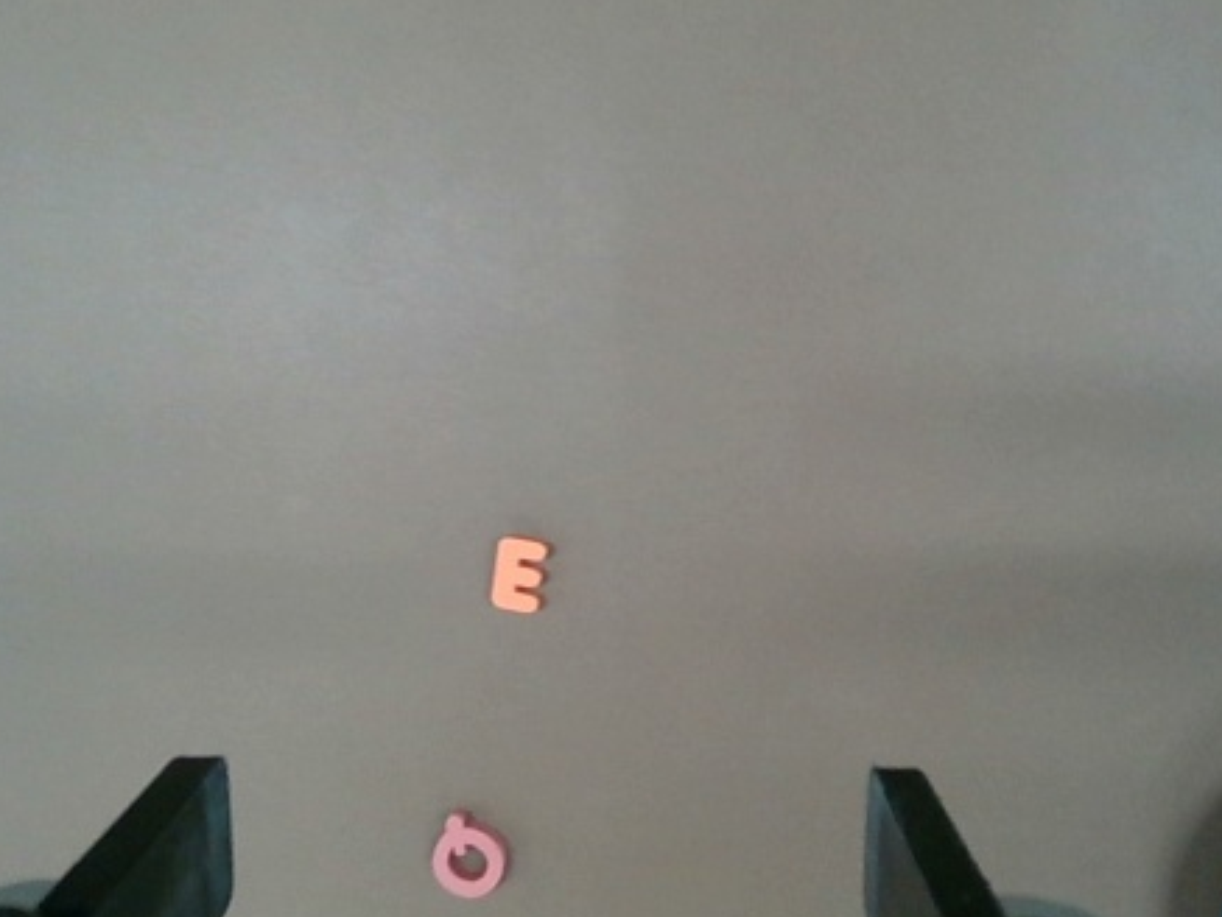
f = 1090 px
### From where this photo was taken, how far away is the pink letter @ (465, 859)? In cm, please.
About 49.1 centimetres.

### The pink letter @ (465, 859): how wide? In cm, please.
About 3.5 centimetres.

